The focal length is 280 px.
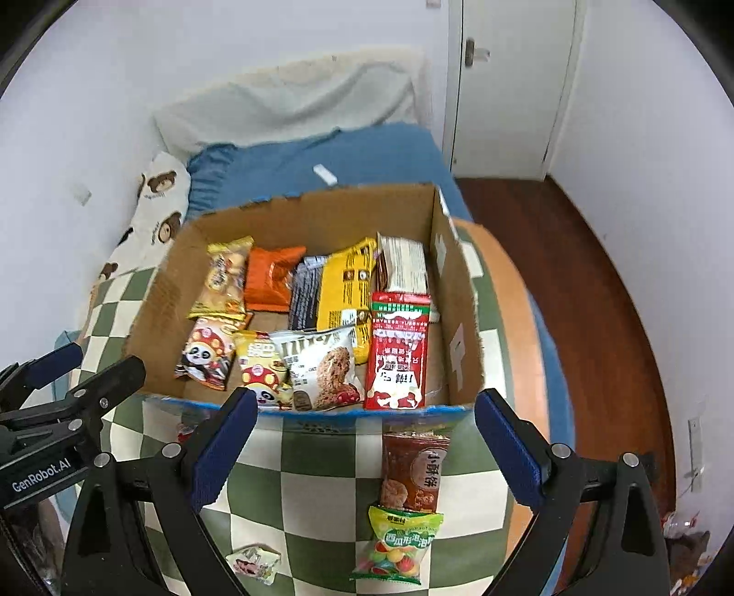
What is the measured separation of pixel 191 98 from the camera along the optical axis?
995 millimetres

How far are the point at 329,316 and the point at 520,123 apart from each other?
1918 millimetres

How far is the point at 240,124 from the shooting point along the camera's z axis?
1197 millimetres

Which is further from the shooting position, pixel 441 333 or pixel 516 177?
pixel 516 177

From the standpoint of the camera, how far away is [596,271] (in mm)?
1292

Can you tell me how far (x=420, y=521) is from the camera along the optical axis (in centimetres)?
21.7

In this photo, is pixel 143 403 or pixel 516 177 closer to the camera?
pixel 143 403

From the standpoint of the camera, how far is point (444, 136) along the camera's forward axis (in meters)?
1.478

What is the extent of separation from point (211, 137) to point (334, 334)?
1.612 meters

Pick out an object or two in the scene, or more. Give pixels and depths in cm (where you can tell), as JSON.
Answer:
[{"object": "open cardboard box", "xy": [454, 294], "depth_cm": 25.4}, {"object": "green-and-white checkered quilt", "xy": [321, 463], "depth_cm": 25.3}, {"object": "pale packet", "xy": [253, 562]}, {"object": "dark wooden floor", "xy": [574, 284], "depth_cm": 125.4}, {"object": "brown-red snack pack", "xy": [415, 472], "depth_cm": 23.5}, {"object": "green candy bag", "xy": [402, 546], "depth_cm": 19.6}]

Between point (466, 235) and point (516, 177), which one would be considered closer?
point (466, 235)

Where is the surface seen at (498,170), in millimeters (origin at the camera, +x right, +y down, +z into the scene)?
(958, -994, 1707)

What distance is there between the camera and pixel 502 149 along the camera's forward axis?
5.076 feet

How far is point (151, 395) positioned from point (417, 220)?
1.131 feet

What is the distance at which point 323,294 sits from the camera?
31.2 cm

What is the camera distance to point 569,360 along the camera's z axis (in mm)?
1051

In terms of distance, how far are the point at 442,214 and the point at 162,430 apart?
439 millimetres

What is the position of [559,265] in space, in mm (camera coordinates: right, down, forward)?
(1097, -246, 1325)
